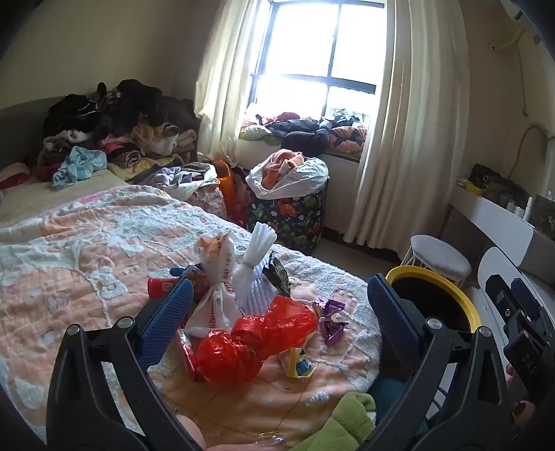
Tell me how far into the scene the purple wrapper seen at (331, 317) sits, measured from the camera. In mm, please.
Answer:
It's about 310 millimetres away.
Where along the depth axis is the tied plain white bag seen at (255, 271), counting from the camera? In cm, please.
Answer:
Depth: 33.3 centimetres.
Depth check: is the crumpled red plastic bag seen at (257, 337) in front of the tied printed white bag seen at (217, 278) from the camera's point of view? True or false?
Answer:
True
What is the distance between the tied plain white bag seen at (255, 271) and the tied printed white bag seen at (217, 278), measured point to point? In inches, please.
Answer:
About 2.9 inches, straight-line.
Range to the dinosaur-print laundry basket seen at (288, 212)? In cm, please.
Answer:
Maybe 123.2 centimetres.
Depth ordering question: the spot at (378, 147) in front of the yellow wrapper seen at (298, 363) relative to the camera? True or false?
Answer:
False
